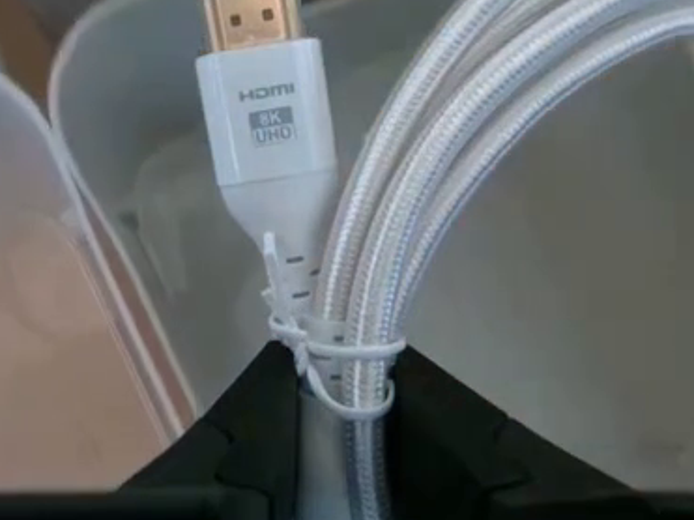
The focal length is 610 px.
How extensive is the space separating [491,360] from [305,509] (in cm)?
12.5

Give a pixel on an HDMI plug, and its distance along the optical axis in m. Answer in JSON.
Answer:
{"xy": [262, 90], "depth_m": 0.098}

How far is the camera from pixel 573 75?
100mm

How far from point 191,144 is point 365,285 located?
114 millimetres

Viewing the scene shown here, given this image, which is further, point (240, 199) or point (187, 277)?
point (187, 277)

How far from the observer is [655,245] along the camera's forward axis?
9.23 inches

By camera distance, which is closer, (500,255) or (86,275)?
(86,275)

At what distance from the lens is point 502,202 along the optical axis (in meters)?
0.214

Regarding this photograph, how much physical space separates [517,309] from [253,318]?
9.1 cm

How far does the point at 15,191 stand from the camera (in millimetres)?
173

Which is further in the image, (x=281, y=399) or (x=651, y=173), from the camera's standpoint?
(x=651, y=173)

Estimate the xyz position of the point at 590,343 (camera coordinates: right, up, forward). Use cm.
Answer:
(8.3, -2.9, 21.9)

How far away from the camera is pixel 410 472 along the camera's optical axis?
0.084 metres

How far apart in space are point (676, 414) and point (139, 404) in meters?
0.184

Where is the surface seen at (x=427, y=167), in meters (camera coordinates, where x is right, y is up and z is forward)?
(0.012, 0.014, 0.094)

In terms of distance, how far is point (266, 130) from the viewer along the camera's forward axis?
99mm

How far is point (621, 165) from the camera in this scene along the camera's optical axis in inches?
9.16

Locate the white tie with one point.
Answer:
(365, 350)

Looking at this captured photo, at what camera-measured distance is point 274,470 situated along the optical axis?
0.208ft
